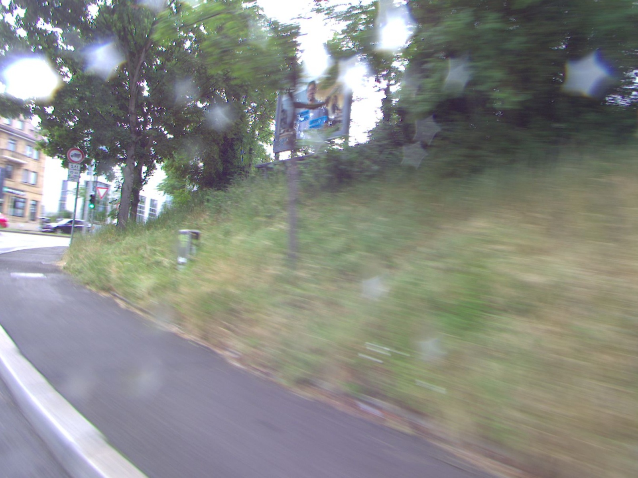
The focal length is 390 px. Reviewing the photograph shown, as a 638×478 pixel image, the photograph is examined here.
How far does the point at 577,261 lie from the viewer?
179 inches

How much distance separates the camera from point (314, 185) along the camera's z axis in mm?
10694

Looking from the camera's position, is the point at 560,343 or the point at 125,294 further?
the point at 125,294

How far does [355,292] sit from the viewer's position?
5.01 meters

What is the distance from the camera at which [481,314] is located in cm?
416

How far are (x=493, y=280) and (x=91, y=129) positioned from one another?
62.6 ft

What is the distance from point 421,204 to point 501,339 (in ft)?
13.4

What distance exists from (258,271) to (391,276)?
7.22 feet

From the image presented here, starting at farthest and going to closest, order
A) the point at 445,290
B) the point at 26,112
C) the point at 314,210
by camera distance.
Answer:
the point at 26,112 → the point at 314,210 → the point at 445,290

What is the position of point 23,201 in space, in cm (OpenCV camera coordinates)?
(-4082, -503, 5246)

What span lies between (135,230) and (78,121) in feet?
16.5

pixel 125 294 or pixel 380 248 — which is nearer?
pixel 380 248

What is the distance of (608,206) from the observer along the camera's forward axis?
5140 millimetres

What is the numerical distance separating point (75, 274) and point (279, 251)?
4.65m

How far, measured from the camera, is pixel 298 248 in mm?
6476

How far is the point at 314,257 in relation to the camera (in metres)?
6.47

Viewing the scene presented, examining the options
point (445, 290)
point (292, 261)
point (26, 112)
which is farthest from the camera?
point (26, 112)

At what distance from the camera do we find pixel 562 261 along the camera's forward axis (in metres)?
4.49

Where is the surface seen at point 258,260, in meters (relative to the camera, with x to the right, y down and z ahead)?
(-1.08, 0.36, 6.93)

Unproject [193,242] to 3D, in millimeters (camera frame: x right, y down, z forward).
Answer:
(-2580, 78, 7962)

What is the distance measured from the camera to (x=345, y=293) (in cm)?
533

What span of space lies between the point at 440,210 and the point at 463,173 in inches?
33.2

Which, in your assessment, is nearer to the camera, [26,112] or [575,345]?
[575,345]
